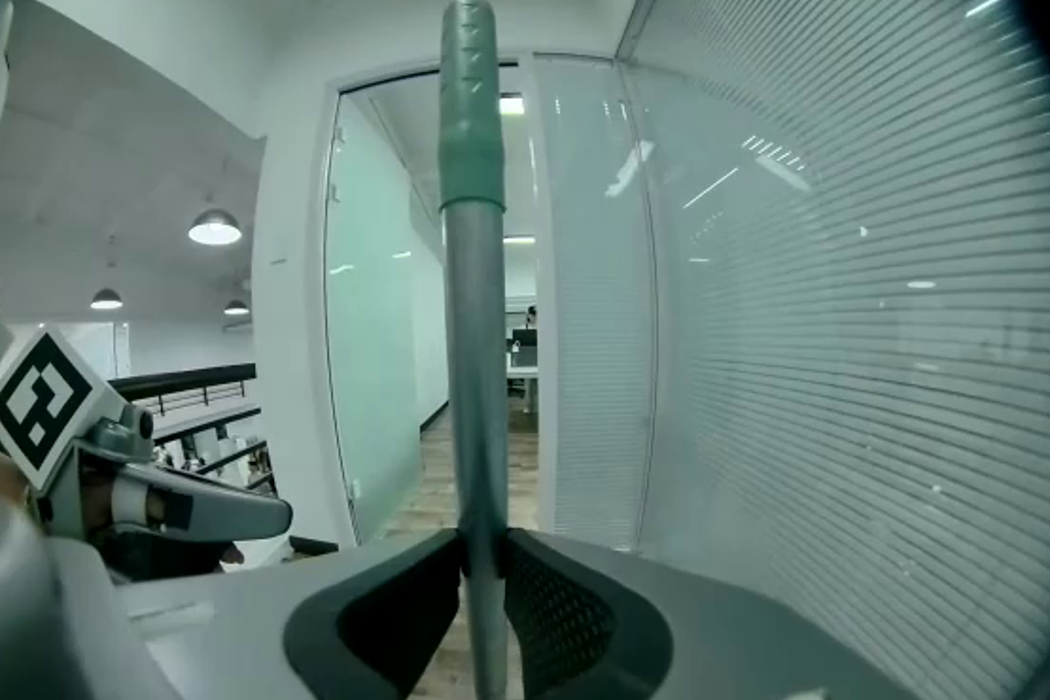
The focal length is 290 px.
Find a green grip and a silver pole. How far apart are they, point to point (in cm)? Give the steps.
Green grip: pixel (472, 129), depth ≈ 7.9 cm
Silver pole: pixel (472, 222), depth ≈ 8.6 cm
Offset in the image plane ≈ 3.6 cm
Depth offset = 8.6 − 7.9 = 0.7 cm
Total distance = √(offset in the image plane² + depth offset²) = √(3.6² + 0.7²) = 3.7 cm
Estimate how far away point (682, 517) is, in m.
0.840
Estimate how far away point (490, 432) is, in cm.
9.7
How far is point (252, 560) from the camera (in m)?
0.951
